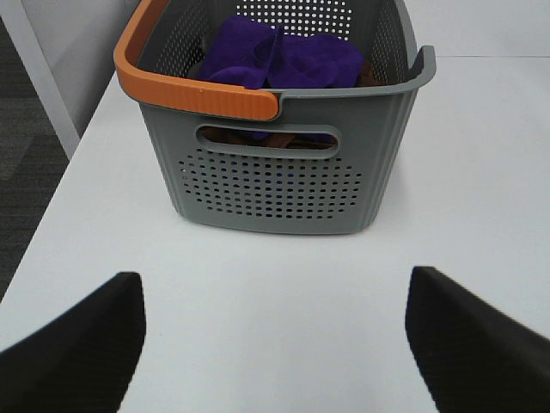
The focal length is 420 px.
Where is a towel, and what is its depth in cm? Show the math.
Pixel: (284, 56)
Edges: (209, 45), (360, 72)
Size in pixels = sqrt((360 - 209)^2 + (72 - 45)^2) = 153 px
True size ≈ 19.7 cm
Depth = focal length * true size / size in pixels = 420 * 19.7 / 153 = 54.1 cm
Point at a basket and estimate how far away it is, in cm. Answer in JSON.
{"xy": [276, 185], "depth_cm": 40.1}
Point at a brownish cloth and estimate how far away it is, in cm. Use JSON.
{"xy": [276, 138], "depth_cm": 38.1}
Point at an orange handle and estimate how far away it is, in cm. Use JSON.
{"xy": [193, 89], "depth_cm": 32.1}
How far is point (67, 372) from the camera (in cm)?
7.8
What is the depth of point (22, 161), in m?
1.524
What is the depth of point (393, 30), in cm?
48.7
